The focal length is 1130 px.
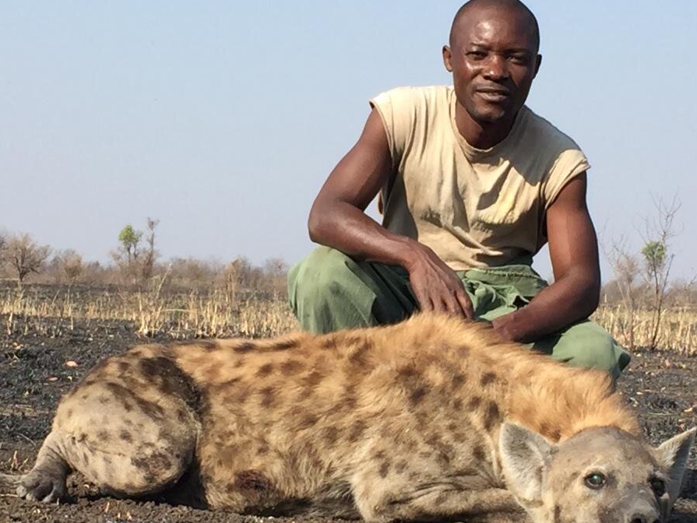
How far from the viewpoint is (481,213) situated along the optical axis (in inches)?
180

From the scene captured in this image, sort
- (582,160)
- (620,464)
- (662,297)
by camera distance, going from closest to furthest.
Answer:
1. (620,464)
2. (582,160)
3. (662,297)

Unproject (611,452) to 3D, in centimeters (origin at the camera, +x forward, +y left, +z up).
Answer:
(327, -77, -56)

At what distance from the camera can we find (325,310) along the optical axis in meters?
4.33

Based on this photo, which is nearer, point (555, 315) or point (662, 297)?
point (555, 315)

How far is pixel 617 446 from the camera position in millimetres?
3293

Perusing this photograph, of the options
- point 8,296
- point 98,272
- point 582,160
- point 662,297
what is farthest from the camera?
point 98,272

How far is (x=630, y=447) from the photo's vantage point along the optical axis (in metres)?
3.31

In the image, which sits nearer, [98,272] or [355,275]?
[355,275]

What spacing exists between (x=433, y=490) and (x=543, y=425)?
0.42m

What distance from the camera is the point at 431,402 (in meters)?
3.76

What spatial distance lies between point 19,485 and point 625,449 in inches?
78.1

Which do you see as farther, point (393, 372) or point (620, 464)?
point (393, 372)

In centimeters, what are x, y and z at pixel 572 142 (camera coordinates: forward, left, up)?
(463, -92, 49)

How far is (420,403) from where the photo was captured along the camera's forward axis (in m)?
3.76

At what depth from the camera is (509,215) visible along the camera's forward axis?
4.57 meters

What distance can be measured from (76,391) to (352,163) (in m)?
1.37

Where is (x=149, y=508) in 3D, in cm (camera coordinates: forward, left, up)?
(368, 65, -80)

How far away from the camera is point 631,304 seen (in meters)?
13.5

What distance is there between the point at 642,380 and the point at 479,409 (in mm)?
5541

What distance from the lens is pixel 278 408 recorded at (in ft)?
12.7

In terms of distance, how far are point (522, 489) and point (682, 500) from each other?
907 mm

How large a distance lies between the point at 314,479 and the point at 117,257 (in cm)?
2217
